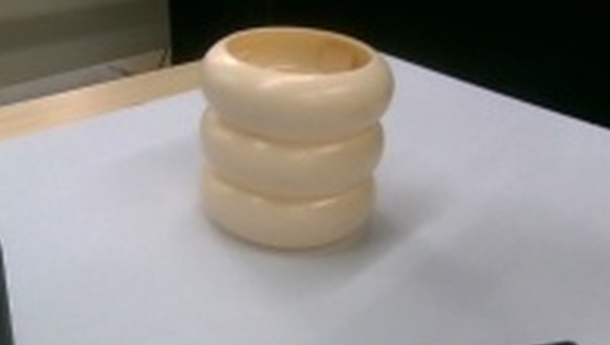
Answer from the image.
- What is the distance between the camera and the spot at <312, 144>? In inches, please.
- Approximately 13.2 in.
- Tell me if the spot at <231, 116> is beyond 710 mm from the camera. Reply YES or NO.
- NO.
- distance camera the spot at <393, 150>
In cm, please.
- Approximately 49.4 cm.
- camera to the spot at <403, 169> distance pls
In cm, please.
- Approximately 46.8 cm.
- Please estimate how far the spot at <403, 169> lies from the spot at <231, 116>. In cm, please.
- Approximately 17.0 cm.
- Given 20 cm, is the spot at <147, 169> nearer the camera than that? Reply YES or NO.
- NO.
